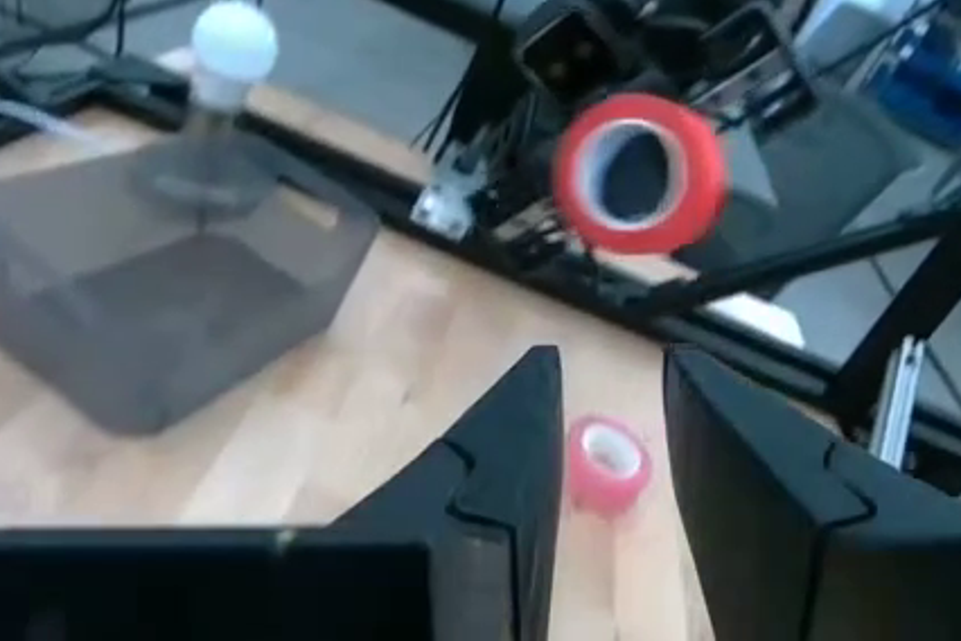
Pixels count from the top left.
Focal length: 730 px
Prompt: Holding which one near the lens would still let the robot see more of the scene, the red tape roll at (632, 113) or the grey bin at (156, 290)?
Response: the red tape roll

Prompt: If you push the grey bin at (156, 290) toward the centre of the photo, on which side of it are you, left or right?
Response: left

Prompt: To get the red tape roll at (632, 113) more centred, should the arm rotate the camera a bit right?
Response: yes

